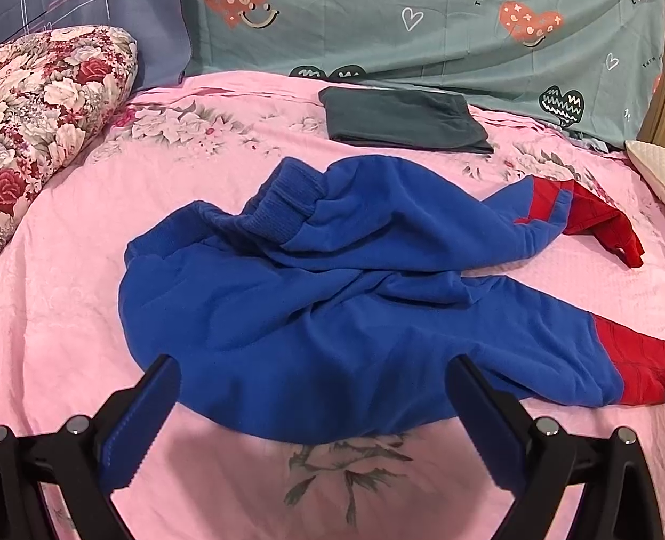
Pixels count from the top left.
The surface at (210,65) and the surface at (179,244): which is further from the camera? The surface at (210,65)
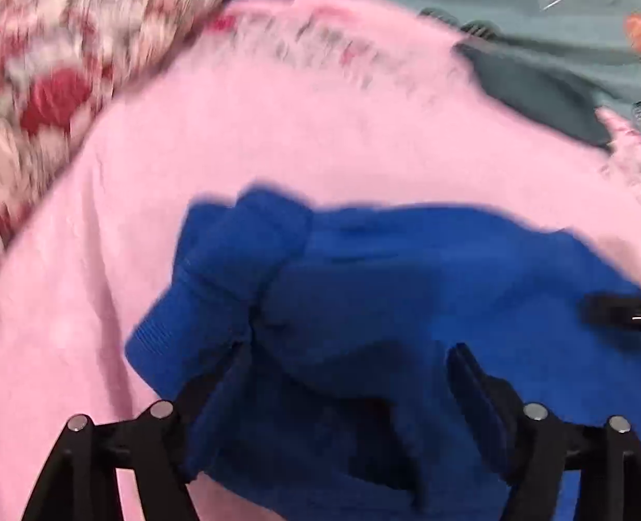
The surface at (556,376) and the surface at (374,81): which is further from the camera? The surface at (374,81)
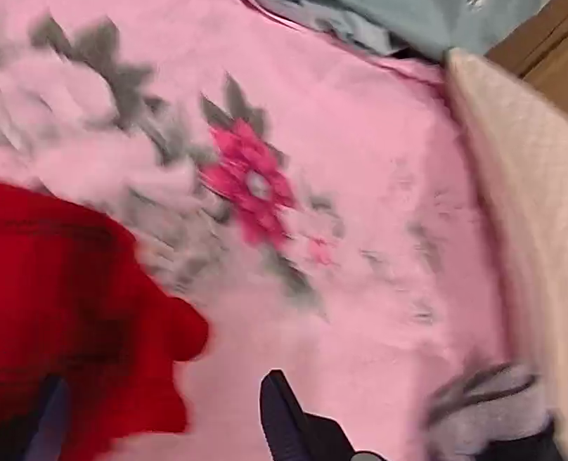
The surface at (125,141) and the surface at (313,236): which is further from the camera? The surface at (313,236)
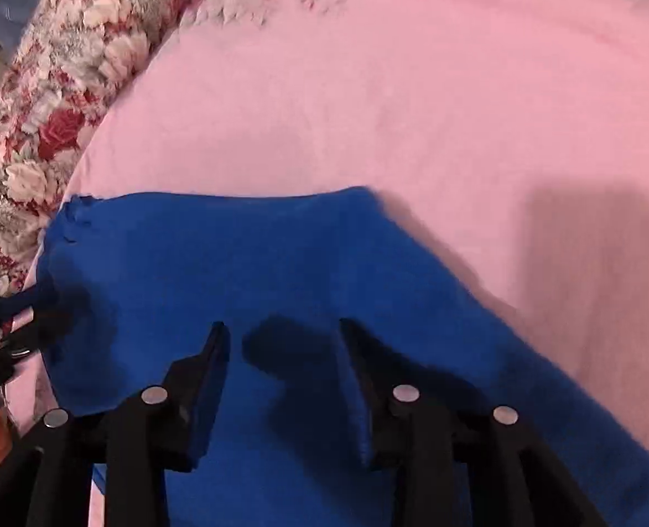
The surface at (218,98) and the surface at (383,93): which is further from the camera? The surface at (218,98)
